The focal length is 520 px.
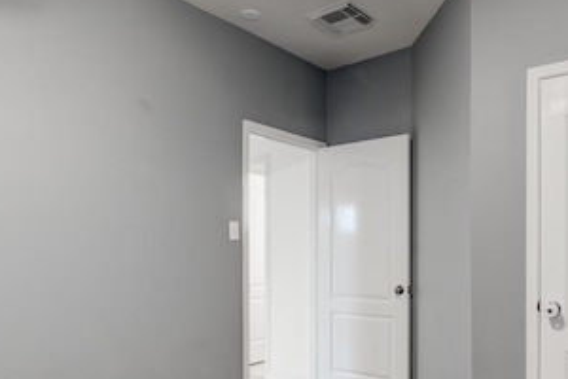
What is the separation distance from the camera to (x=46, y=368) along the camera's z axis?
7.99 ft

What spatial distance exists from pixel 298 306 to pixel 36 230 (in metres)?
2.43

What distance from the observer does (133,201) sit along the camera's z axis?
2.89 meters

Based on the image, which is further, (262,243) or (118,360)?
(262,243)

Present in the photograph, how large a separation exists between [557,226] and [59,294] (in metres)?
2.39

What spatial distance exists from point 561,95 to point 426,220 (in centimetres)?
121

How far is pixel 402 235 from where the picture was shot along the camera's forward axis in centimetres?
358

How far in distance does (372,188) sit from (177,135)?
1461 millimetres

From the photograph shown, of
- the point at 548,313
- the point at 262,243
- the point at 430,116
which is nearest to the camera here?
the point at 548,313

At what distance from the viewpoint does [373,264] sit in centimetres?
373

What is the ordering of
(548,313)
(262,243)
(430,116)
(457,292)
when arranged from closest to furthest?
(548,313) < (457,292) < (430,116) < (262,243)

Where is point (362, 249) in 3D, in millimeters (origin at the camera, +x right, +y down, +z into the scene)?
(595, 462, 3807)

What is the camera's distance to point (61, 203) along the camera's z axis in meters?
2.60

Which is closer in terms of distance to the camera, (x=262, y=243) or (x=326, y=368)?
(x=326, y=368)

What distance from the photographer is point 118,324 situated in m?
2.72

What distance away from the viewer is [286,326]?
4.47 metres

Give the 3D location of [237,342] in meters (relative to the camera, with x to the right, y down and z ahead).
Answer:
(-0.30, 1.02, 3.33)

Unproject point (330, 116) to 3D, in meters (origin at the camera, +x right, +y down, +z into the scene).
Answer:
(0.39, -0.55, 4.29)

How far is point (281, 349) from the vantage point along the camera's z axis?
449 centimetres

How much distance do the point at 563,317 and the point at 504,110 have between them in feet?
3.41

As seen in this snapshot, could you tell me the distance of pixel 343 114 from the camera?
13.8ft

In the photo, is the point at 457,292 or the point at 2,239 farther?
the point at 457,292

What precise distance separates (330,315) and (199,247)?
4.35 ft
